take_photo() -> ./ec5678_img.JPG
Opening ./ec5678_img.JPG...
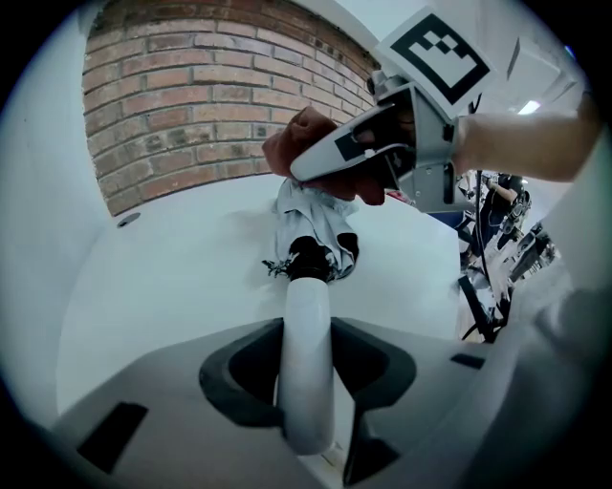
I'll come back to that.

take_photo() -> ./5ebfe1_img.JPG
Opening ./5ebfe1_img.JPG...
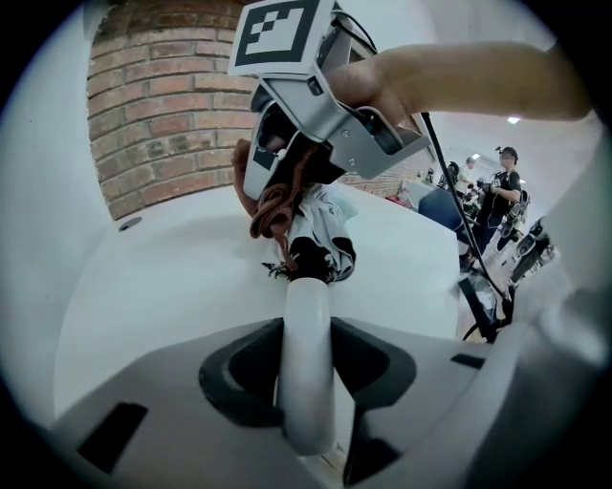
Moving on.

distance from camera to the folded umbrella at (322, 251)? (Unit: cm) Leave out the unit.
13.0
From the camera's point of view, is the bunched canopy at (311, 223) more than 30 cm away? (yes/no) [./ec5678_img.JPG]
no
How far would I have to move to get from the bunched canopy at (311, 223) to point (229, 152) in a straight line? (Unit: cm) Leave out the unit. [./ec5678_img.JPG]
44.9
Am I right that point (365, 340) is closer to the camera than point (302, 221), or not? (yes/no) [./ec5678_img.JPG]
yes
